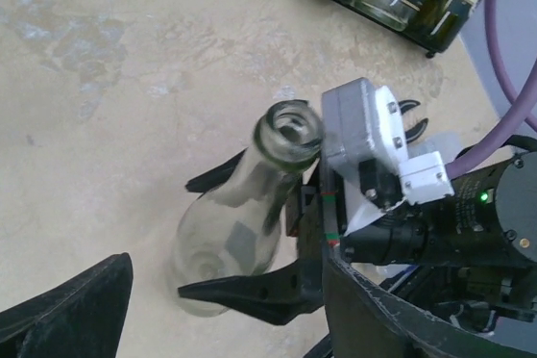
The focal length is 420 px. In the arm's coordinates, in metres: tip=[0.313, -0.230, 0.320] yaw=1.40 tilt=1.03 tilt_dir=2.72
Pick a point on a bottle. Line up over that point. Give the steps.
Bottle: at (229, 230)
Where the gripper would land: (123, 254)
Gap right in the image ~ 0.043 m
Gap up in the image ~ 0.018 m
Image right, in the arm's axes = (cos(yaw), sin(yaw)) = (cos(1.40), sin(1.40)) = (0.170, 0.985)
Image up, in the arm's axes = (-sin(yaw), cos(yaw)) = (-0.985, 0.170)
Move = gap right * image right + gap up * image up = 0.043 * (0.170, 0.985) + 0.018 * (-0.985, 0.170) = (-0.010, 0.045) m
New position = tip + move = (0.313, -0.230) + (-0.010, 0.045) = (0.303, -0.185) m
Length of the move = sqrt((-0.010)**2 + 0.045**2) = 0.046 m
Lined up before moving (within 0.02 m)? 0.046 >= 0.02, so no
